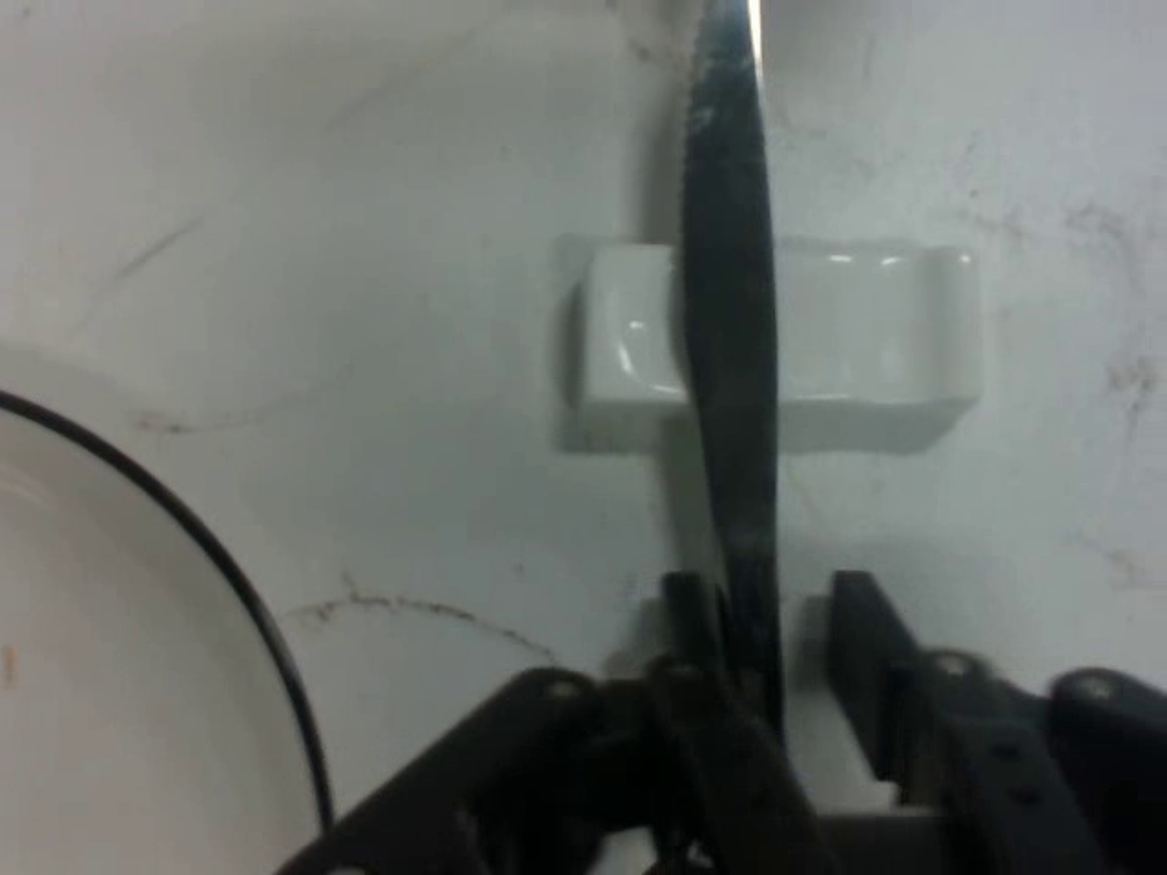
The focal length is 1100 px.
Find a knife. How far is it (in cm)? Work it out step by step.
Location: (730, 329)
Opposite edges: (687, 371), (776, 367)
Size in pixels = √((776 - 687)² + (371 - 367)²) = 89 px
True size ≈ 1.6 cm
Distance = focal length × true size / size in pixels = 1100 × 1.6 / 89 = 19.8 cm
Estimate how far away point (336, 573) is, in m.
0.207
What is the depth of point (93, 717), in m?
0.199
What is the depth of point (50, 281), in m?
0.219
